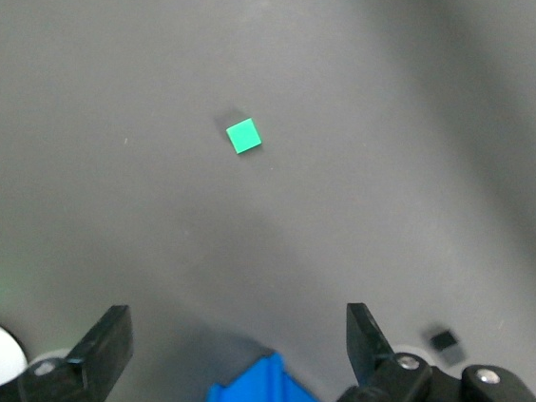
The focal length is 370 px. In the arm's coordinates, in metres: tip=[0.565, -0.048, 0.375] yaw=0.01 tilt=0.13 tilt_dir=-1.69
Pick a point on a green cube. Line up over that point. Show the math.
Green cube: pixel (243, 134)
Spot straight below the gripper: (260, 176)
Offset right in the image ≈ -0.019 m
Offset up in the image ≈ 0.063 m
Image right, in the arm's axes = (cos(yaw), sin(yaw)) = (cos(0.01), sin(0.01)) = (1.000, 0.010)
Image up, in the arm's axes = (-sin(yaw), cos(yaw)) = (-0.010, 1.000)
Move = offset right × image right + offset up × image up = -0.019 × (1.000, 0.010) + 0.063 × (-0.010, 1.000) = (-0.020, 0.063) m
Goal = tip + move = (0.565, -0.048) + (-0.020, 0.063) = (0.545, 0.015) m
Distance to move = √((-0.020)² + 0.063²) = 0.066 m
Lined up to begin with (within 0.02 m)? 0.066 ≥ 0.02, so no
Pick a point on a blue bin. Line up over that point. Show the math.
Blue bin: pixel (260, 390)
Spot straight below the gripper: (260, 176)
Offset right in the image ≈ -0.005 m
Offset up in the image ≈ -0.304 m
Image right, in the arm's axes = (cos(yaw), sin(yaw)) = (cos(0.01), sin(0.01)) = (1.000, 0.010)
Image up, in the arm's axes = (-sin(yaw), cos(yaw)) = (-0.010, 1.000)
Move = offset right × image right + offset up × image up = -0.005 × (1.000, 0.010) + (-0.304) × (-0.010, 1.000) = (-0.002, -0.304) m
Goal = tip + move = (0.565, -0.048) + (-0.002, -0.304) = (0.563, -0.352) m
Distance to move = √((-0.002)² + (-0.304)²) = 0.304 m
Lined up to begin with (within 0.02 m)? 0.304 ≥ 0.02, so no
